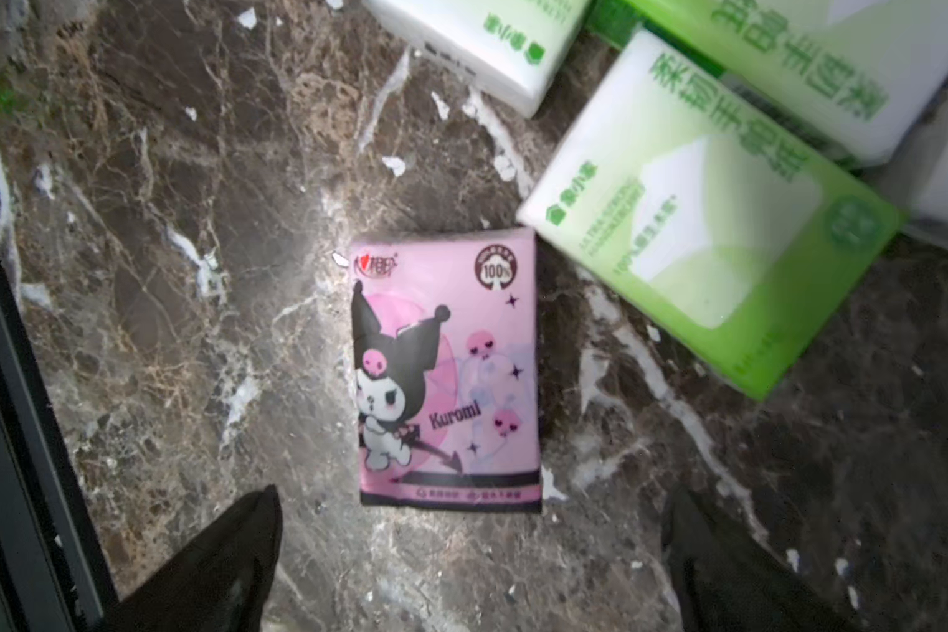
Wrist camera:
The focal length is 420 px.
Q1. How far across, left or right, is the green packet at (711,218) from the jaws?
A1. 0.056 m right or so.

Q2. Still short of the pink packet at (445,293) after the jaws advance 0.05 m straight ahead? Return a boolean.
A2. false

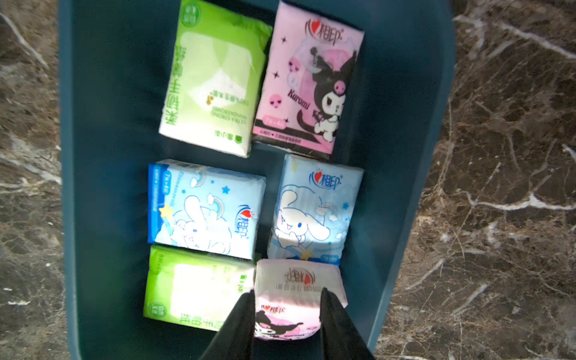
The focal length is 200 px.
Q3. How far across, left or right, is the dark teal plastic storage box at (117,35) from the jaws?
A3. 0.081 m left or so.

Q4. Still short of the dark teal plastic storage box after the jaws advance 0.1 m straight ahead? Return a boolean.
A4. false

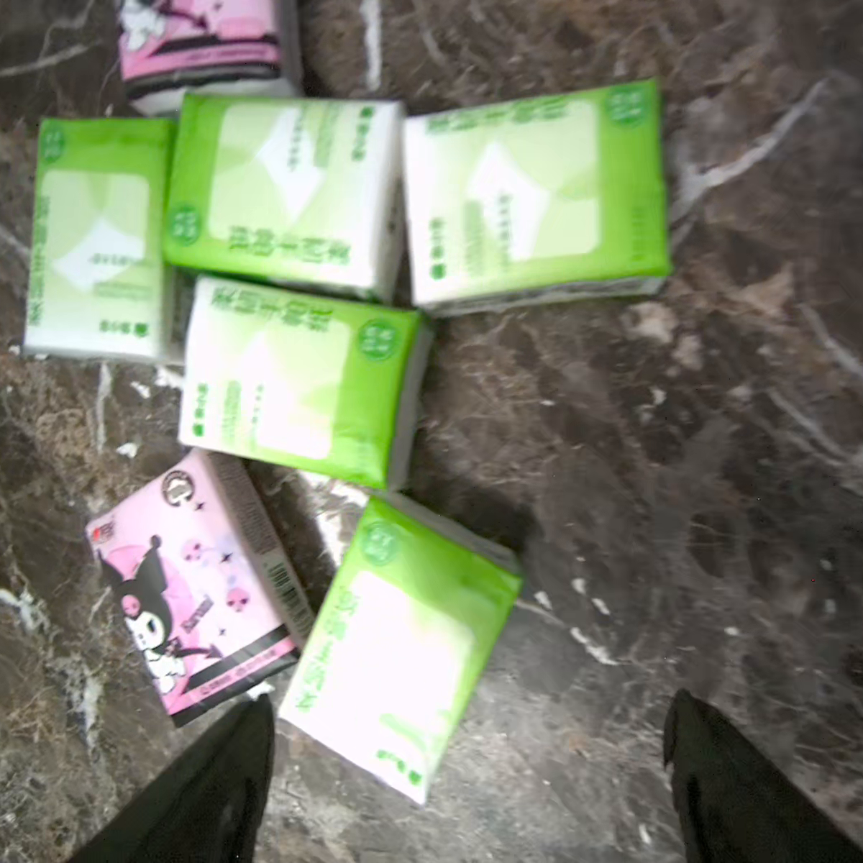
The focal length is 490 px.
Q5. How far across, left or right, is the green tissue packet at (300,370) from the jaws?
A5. 0.051 m left or so.

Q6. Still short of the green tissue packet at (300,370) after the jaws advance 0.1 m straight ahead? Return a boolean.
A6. false

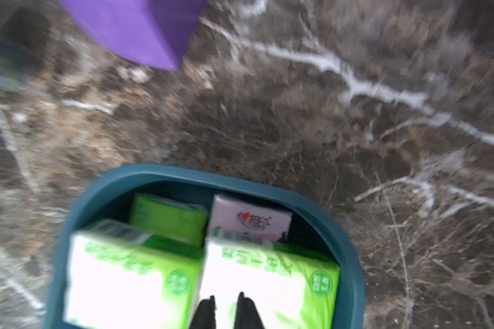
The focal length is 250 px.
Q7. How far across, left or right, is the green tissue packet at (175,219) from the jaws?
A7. 0.033 m left or so.

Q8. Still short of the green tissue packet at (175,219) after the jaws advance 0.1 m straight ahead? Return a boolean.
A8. false

